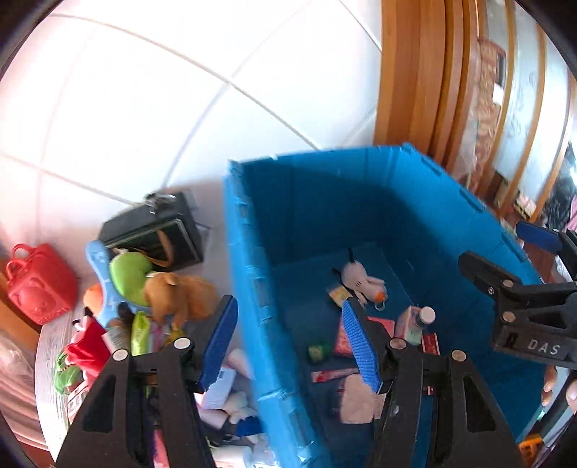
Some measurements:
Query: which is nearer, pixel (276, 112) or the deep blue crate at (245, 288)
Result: Closer: the deep blue crate at (245, 288)
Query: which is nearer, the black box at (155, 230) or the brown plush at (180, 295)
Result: Closer: the brown plush
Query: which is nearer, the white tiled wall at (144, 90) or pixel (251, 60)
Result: Closer: the white tiled wall at (144, 90)
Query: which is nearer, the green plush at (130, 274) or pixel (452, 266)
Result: Closer: pixel (452, 266)
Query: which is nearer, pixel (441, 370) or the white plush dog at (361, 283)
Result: Closer: pixel (441, 370)
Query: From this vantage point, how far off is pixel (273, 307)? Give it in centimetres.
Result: 17.9 centimetres.
